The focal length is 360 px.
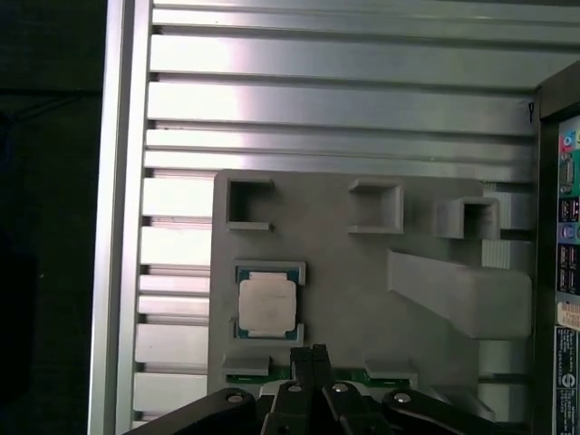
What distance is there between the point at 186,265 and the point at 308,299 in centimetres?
10.3

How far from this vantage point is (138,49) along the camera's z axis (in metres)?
0.30

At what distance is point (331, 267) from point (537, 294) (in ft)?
0.53

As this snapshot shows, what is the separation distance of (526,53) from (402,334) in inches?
10.09

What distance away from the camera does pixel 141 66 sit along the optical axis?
296 mm

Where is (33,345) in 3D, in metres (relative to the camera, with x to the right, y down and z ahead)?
(-0.802, 0.391, 1.118)

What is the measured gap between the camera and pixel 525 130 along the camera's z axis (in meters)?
0.30

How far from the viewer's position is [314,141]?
29.8cm

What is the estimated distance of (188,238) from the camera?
0.29m

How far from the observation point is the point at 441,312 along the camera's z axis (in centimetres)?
18.2

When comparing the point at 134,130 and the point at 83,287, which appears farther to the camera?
the point at 83,287

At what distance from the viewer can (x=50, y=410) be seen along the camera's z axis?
43.98 inches

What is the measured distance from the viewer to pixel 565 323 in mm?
268

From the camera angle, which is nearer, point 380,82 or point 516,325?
point 516,325

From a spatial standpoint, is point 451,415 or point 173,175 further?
point 173,175

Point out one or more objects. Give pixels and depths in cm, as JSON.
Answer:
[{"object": "cpu", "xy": [267, 304], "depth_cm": 27.3}]

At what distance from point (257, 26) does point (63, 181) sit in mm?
1079

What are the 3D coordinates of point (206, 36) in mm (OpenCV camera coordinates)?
(-69, -154, 298)
